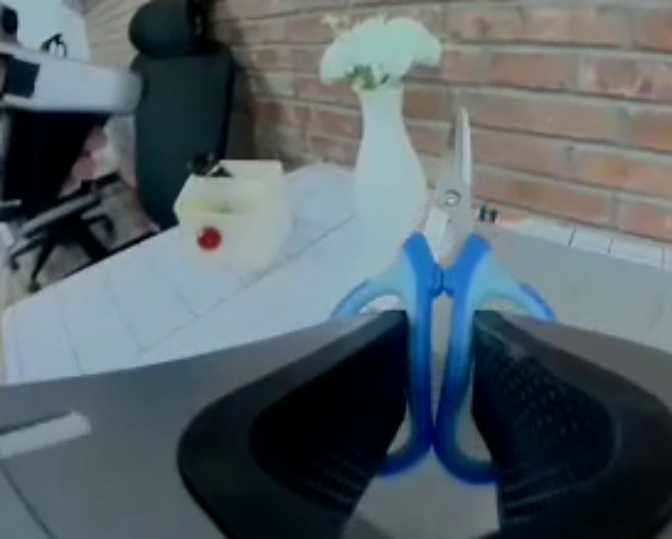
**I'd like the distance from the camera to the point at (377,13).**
The camera is 470 millimeters from the point at (377,13).

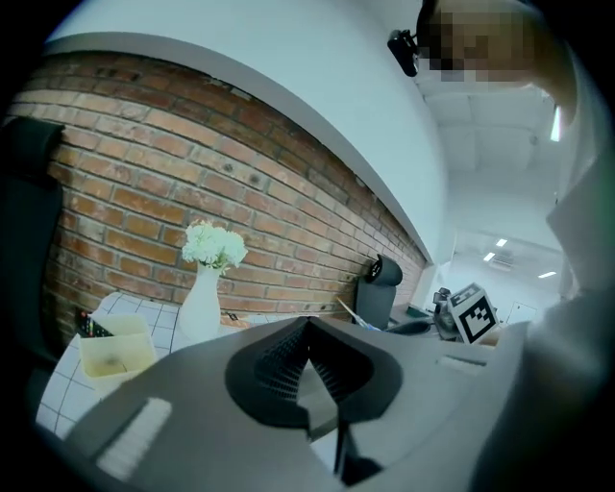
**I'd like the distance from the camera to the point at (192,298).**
The camera is 270 millimeters from the point at (192,298).

